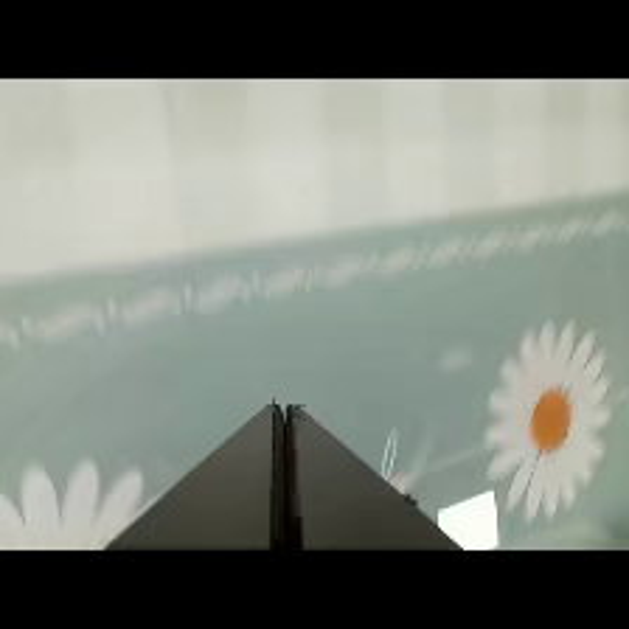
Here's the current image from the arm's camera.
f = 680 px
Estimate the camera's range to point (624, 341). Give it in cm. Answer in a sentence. Point (624, 341) lies at roughly 45 centimeters from the camera.
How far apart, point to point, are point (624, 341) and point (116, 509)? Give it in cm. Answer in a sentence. Going straight from point (624, 341) to point (116, 509) covers 35 centimeters.
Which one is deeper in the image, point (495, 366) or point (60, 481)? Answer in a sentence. Measured from the camera, the farther of point (60, 481) and point (495, 366) is point (495, 366).
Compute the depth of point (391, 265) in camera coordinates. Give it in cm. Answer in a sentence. Looking through the camera, point (391, 265) is about 35 centimeters away.
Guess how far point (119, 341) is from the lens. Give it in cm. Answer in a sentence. From the lens, point (119, 341) is about 29 centimeters away.
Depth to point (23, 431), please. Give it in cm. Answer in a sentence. The depth of point (23, 431) is 27 centimeters.
